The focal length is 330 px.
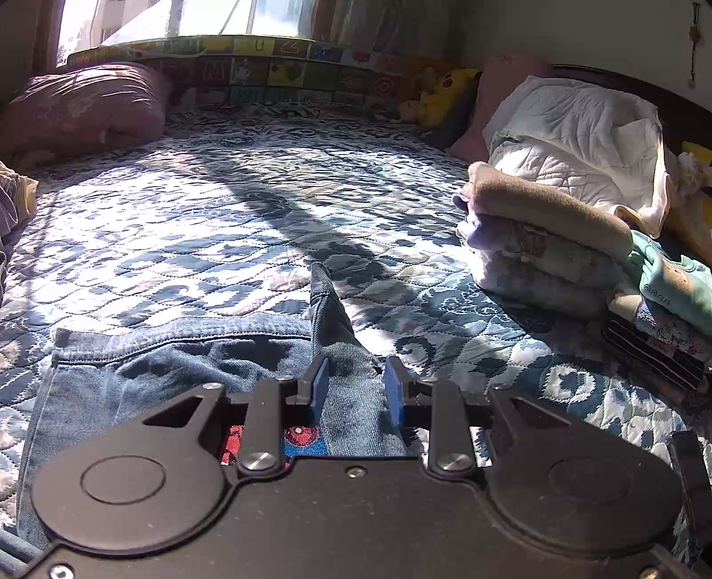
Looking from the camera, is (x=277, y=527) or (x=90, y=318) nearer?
(x=277, y=527)

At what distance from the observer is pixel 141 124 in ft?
2.635

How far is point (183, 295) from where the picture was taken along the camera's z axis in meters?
0.304

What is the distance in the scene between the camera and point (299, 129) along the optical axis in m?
1.150

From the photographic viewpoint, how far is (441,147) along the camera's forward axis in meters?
1.268

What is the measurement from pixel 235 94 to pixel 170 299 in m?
1.400

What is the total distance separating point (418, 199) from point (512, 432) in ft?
2.106

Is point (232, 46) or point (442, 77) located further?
point (442, 77)

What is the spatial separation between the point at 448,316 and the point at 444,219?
29.2cm

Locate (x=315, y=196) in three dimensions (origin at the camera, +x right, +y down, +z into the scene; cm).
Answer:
(-7.8, -16.5, 58.7)

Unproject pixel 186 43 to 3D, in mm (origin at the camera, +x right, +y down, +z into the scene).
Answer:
(-750, -1064, 1009)

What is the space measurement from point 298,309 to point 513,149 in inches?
29.40

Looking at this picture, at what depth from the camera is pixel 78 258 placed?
1.051 feet

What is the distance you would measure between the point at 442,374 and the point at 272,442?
23.5 centimetres

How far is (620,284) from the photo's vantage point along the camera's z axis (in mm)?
334

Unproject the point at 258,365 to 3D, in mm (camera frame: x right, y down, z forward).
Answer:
(-77, 61, 244)

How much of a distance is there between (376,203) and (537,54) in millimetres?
1206

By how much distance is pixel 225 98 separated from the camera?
1281 millimetres

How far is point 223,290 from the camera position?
0.323m

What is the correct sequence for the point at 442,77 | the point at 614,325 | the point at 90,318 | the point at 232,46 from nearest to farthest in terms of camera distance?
the point at 90,318
the point at 614,325
the point at 232,46
the point at 442,77

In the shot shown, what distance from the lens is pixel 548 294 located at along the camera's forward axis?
38.0 centimetres

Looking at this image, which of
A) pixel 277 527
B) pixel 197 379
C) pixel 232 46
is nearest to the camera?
pixel 277 527

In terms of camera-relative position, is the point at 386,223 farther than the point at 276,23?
No
